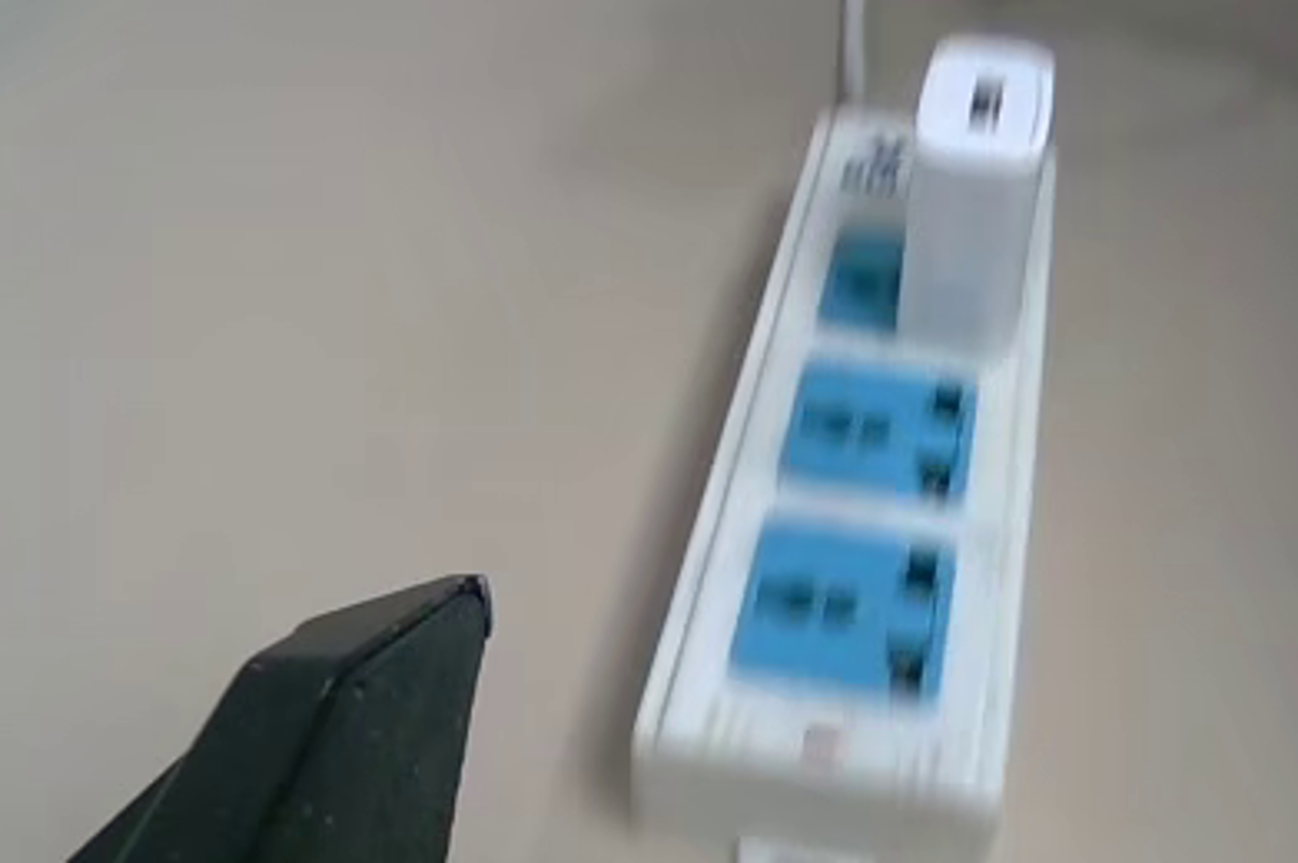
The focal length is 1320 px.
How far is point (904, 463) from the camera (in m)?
0.231
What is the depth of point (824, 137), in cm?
28.8
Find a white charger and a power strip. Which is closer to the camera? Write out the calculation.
White charger: pixel (984, 104), depth ≈ 22.6 cm
Power strip: pixel (824, 725), depth ≈ 20.0 cm
Comparison: 20.0 < 22.6
Closer: power strip
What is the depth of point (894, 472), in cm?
23.0
